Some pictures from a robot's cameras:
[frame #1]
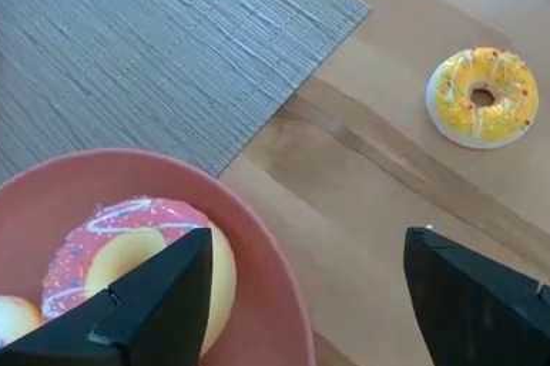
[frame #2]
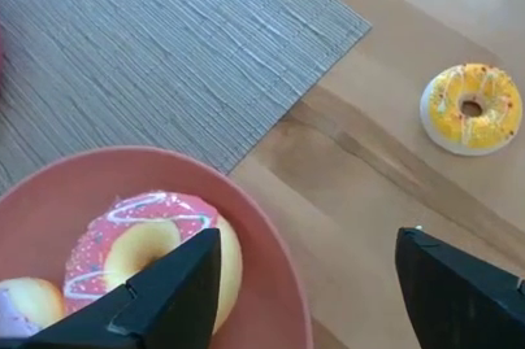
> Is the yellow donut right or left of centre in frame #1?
Right
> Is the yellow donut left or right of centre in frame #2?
Right
